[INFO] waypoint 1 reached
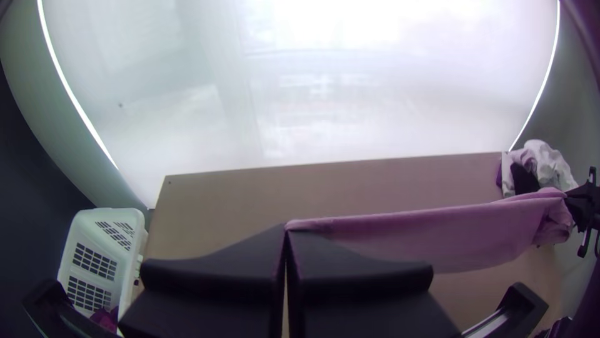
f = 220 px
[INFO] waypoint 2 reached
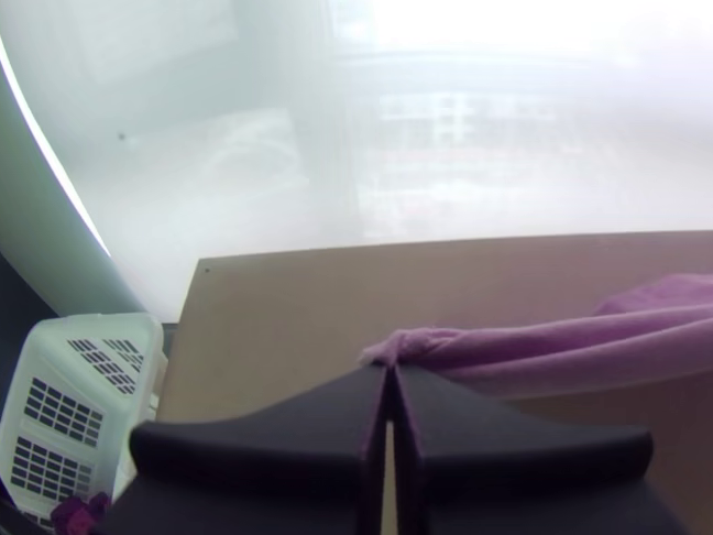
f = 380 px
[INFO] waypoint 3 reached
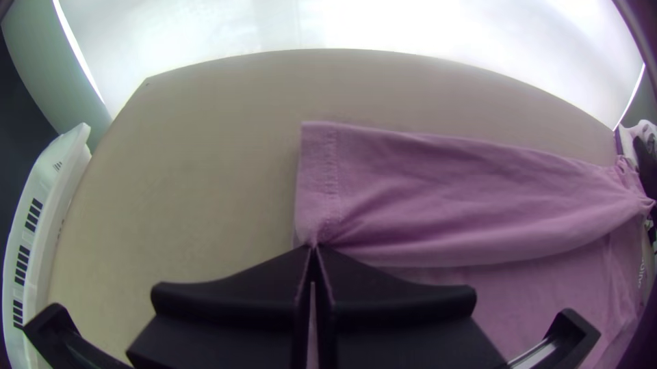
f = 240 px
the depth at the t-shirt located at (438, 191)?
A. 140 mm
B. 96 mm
A
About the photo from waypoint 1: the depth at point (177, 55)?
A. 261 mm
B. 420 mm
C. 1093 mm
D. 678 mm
B
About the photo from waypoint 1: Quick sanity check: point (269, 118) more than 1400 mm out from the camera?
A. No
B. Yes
A
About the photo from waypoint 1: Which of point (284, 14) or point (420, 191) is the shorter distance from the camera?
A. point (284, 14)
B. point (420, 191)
A
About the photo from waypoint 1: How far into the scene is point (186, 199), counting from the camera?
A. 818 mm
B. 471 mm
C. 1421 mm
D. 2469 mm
B
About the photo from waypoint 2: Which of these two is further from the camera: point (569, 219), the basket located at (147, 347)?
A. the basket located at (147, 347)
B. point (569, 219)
B
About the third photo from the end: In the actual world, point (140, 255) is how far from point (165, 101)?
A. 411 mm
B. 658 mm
A
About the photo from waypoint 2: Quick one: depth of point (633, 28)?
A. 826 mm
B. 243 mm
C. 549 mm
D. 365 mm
D
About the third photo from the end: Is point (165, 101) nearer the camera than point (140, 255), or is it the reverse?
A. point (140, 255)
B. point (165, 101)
A
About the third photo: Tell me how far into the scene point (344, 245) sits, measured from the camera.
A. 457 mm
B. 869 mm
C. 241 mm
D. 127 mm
D
